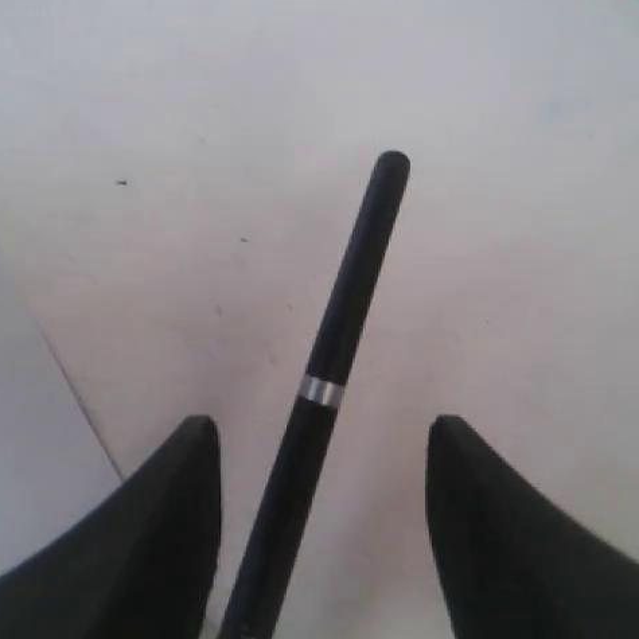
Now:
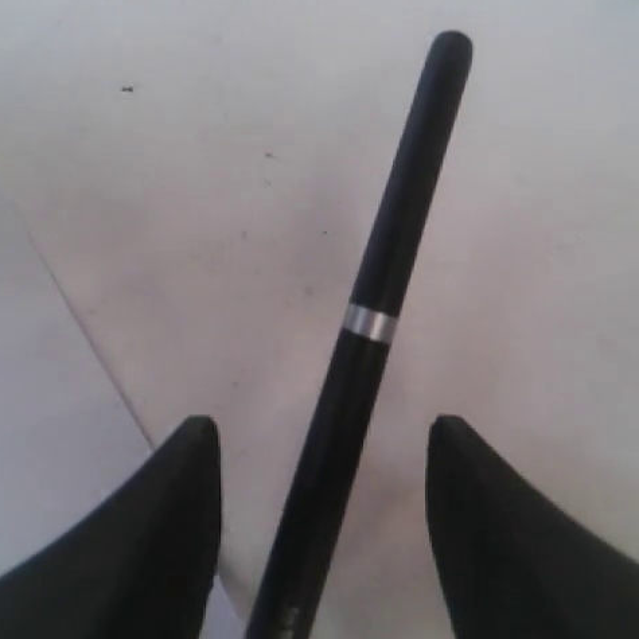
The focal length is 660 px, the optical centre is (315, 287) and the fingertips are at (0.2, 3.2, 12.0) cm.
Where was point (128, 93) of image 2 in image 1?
[121, 186]
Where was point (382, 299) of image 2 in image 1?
[332, 370]
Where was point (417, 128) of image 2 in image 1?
[362, 233]
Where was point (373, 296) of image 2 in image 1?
[324, 368]
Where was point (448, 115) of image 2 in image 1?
[388, 221]
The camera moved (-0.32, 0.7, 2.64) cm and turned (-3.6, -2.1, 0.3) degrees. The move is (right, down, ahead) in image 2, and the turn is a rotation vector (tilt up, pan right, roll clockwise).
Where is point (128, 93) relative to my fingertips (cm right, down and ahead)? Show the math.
Match in image 1: (121, 186)
Lens distortion: small
Corrected for the turn = (121, 186) rotated by (3.6, 2.1, -0.3) degrees = (144, 145)
Shift in y = 145 - 93 = 52 px
Pixels from centre = 145 - 287 = -142 px
Depth = (focal length × move down - pixels from centre × move ahead) / shift = (660 × 0.7 - (-142) × 2.64) / 52 = (462 - (-374.88)) / 52 = 836.88 / 52 = 16.1 cm
Right of the camera = (x - centre x) × depth / focal length = (128 - 315) × 16.1 / 660 = -4.6 cm
Down from the camera = (y - centre y) × depth / focal length = (93 - 287) × 16.1 / 660 = -4.7 cm
Offset = (right, down, depth) - fingertips = (-4.6, -4.7, 16.1) - (0.2, 3.2, 12.0) = (-4.8, -7.9, 4.1) cm
Between the fingers? no
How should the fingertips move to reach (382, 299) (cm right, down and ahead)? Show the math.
Match in image 1: (332, 370)
Lens distortion: small
Corrected for the turn = (332, 370) rotated by (3.6, 2.1, -0.3) degrees = (356, 328)
Shift in y = 328 - 299 = 29 px
Pixels from centre = 328 - 287 = 41 px
Depth = (focal length × move down - pixels from centre × move ahead) / shift = (660 × 0.7 - 41 × 2.64) / 29 = (462 - 108.24) / 29 = 353.76 / 29 = 12.2 cm
Right of the camera = (x - centre x) × depth / focal length = (382 - 315) × 12.2 / 660 = 1.2 cm
Down from the camera = (y - centre y) × depth / focal length = (299 - 287) × 12.2 / 660 = 0.2 cm
Offset = (right, down, depth) - fingertips = (1.2, 0.2, 12.2) - (0.2, 3.2, 12.0) = (1.0, -3.0, 0.2) cm
Between the fingers? no
